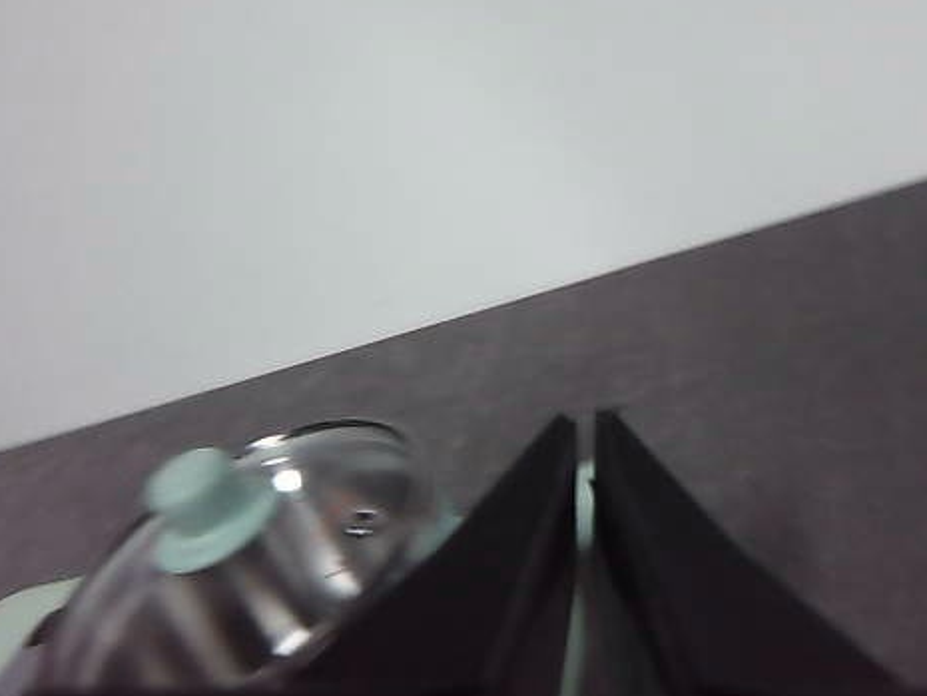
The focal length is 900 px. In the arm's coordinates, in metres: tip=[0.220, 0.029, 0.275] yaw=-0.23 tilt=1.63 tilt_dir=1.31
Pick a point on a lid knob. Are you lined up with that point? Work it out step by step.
Lid knob: at (206, 503)
Where the gripper would land, going straight down: below the image
Offset right in the image ≈ -0.177 m
Offset up in the image ≈ 0.178 m
Image right, in the arm's axes = (cos(yaw), sin(yaw)) = (cos(-0.23), sin(-0.23)) = (0.974, -0.228)
Image up, in the arm's axes = (-sin(yaw), cos(yaw)) = (0.228, 0.974)
Move = offset right × image right + offset up × image up = -0.177 × (0.974, -0.228) + 0.178 × (0.228, 0.974) = (-0.132, 0.214) m
Target = tip + move = (0.220, 0.029) + (-0.132, 0.214) = (0.088, 0.243) m
Distance to move = √((-0.132)² + 0.214²) = 0.251 m
Lined up (within 0.02 m)? 0.251 ≥ 0.02, so no
